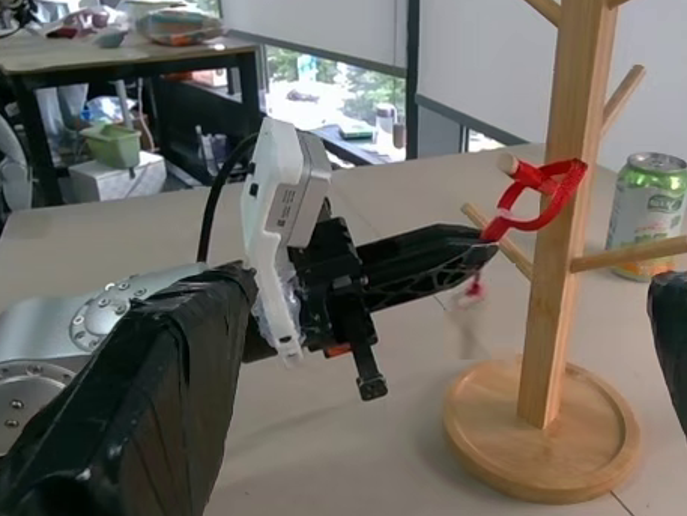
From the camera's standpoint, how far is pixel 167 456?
7.0 centimetres

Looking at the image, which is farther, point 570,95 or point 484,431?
point 484,431

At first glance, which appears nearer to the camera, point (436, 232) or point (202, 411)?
point (202, 411)

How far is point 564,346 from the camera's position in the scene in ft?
1.15

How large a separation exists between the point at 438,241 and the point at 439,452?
153 millimetres

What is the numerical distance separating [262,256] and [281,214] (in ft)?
0.07

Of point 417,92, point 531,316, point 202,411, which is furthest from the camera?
point 417,92

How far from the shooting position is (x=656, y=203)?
1.684 ft

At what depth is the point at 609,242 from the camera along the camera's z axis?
21.82 inches

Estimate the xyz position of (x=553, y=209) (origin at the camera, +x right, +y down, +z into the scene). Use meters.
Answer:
(0.108, -0.025, 0.297)

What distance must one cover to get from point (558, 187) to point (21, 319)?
271mm

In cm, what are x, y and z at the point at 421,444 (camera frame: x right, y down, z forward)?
(5.1, 12.0, 38.2)

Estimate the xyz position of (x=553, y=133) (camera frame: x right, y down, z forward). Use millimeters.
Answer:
(110, -65, 300)

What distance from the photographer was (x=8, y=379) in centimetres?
27.0

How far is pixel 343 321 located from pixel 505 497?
15.6cm

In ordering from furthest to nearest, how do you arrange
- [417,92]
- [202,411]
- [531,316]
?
[417,92] > [531,316] > [202,411]

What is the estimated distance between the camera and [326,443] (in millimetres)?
387

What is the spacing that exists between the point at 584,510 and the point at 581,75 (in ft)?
0.79

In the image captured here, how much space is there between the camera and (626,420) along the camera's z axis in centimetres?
37.3

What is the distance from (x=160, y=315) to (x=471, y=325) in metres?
0.44

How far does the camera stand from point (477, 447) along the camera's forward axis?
14.26 inches

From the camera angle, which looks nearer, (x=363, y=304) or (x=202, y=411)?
(x=202, y=411)

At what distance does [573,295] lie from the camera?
13.17 inches
